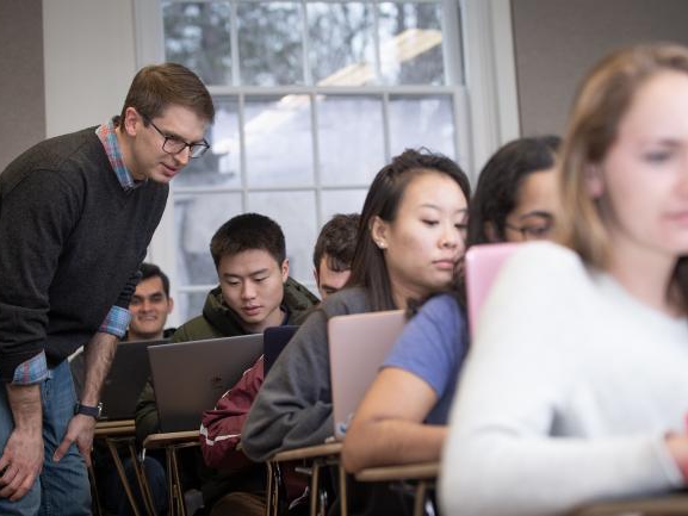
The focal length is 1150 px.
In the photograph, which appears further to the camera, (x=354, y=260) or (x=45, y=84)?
(x=45, y=84)

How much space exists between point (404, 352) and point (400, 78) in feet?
12.9

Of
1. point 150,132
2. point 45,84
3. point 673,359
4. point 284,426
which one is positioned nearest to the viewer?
point 673,359

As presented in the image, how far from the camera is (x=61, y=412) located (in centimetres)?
282

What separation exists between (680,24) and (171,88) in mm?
3549

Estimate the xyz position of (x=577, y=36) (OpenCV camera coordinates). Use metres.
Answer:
(1.12, -1.06, 5.51)

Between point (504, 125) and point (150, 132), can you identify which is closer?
point (150, 132)

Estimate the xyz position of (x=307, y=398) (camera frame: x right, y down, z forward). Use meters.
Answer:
(-0.08, 0.29, 2.39)

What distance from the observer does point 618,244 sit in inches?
49.6

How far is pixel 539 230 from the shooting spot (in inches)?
75.2

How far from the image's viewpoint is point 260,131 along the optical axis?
5.32m

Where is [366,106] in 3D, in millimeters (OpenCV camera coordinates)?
(107, -716, 5437)

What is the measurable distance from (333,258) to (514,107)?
2.22m

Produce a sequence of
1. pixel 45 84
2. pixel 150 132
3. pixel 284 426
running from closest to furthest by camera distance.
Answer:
1. pixel 284 426
2. pixel 150 132
3. pixel 45 84

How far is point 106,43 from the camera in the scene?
501cm

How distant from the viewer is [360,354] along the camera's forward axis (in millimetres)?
2109

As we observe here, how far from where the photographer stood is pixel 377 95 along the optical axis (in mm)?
5440

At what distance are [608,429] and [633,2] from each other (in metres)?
4.77

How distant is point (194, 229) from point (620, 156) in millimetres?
4104

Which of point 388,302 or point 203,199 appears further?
point 203,199

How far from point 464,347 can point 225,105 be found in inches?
145

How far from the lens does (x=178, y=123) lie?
9.29ft

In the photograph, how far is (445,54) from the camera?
5555 millimetres
